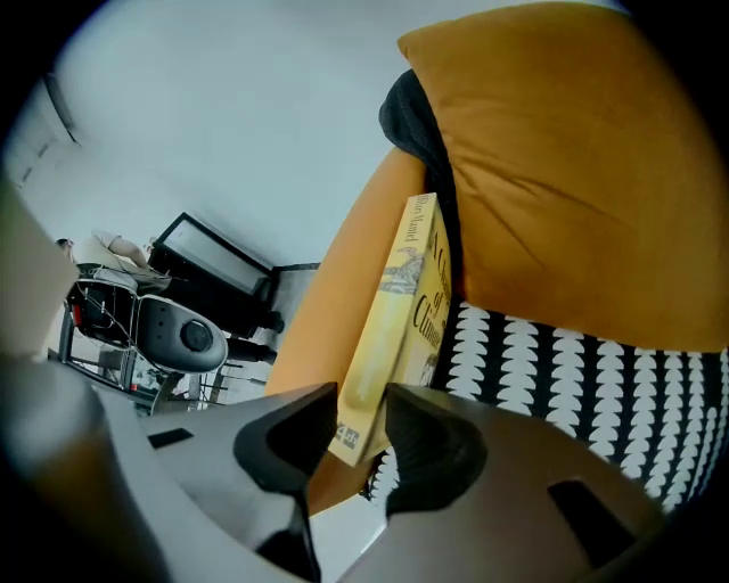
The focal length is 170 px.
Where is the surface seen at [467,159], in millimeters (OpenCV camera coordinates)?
(107, -143, 136)

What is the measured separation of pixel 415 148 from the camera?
0.211m

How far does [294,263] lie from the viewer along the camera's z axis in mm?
1202

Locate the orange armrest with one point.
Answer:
(325,343)

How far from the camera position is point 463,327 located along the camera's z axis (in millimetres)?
232

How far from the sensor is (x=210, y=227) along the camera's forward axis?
1.024 metres

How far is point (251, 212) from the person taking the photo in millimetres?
732

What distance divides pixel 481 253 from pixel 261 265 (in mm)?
1675

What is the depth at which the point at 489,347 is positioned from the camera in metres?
0.200

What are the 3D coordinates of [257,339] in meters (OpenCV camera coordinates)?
(-0.890, 0.357, 1.272)

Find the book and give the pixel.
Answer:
(399, 306)

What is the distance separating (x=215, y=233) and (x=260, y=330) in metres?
0.886

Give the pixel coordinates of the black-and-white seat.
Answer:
(568, 387)

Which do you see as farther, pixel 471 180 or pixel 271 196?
pixel 271 196

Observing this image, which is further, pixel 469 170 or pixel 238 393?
pixel 238 393

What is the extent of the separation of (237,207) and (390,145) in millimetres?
846

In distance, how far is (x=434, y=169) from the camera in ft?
0.707

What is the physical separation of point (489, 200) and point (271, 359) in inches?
50.27

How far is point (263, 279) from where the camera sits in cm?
148.3

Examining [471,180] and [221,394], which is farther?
[221,394]
